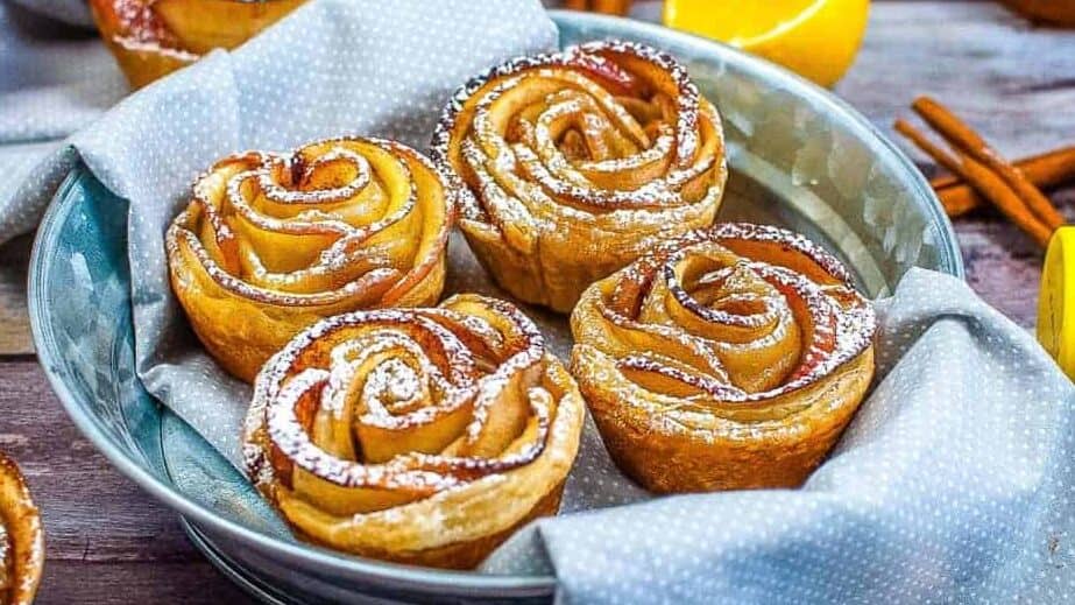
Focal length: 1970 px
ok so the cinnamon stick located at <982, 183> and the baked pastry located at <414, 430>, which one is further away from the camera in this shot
I think the cinnamon stick.
